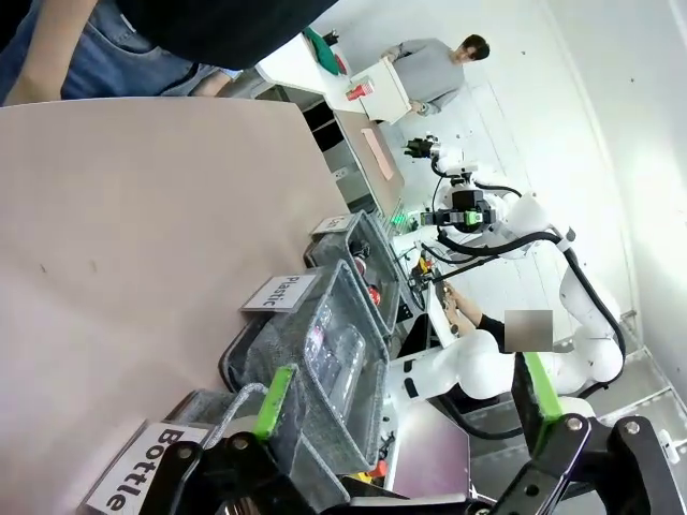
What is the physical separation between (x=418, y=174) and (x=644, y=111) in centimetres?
195.9

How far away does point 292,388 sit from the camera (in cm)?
12.7

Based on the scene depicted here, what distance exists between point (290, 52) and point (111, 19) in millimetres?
938

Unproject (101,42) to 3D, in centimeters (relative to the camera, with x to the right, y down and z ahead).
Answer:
(-29.3, -26.8, 35.1)

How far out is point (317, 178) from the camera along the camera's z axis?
0.96m

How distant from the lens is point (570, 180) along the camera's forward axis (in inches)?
122.22

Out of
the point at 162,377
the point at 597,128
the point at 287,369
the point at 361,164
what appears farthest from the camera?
the point at 597,128

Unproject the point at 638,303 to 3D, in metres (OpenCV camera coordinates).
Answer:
(3.084, 0.416, 3.236)

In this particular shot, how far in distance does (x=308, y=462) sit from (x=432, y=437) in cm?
91.6

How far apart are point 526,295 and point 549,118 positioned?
176.6 cm

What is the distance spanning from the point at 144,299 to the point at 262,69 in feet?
2.46

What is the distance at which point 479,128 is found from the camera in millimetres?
3196

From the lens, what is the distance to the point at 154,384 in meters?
0.34

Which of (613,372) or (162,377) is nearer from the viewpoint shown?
(162,377)

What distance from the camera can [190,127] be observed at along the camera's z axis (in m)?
0.54

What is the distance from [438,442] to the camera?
3.895ft

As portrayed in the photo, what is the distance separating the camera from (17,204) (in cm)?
25.5

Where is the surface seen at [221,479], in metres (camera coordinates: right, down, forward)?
(-0.032, 0.057, 0.089)

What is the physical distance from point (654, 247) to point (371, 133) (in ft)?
8.47

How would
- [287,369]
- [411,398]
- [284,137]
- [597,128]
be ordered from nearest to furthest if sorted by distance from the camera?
1. [287,369]
2. [284,137]
3. [411,398]
4. [597,128]

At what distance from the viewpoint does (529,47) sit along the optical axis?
9.022 feet

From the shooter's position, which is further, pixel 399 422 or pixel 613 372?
pixel 399 422

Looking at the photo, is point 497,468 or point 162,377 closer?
point 162,377
